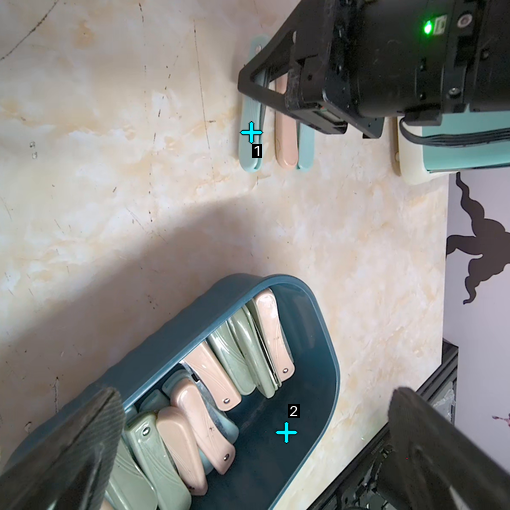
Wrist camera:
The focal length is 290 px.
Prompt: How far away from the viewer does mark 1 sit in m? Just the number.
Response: 0.240

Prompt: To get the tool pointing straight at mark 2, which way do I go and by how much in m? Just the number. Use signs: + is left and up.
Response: -0.034, -0.181

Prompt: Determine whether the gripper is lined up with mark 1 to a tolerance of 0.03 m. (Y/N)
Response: N.

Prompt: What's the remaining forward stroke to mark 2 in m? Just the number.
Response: 0.105

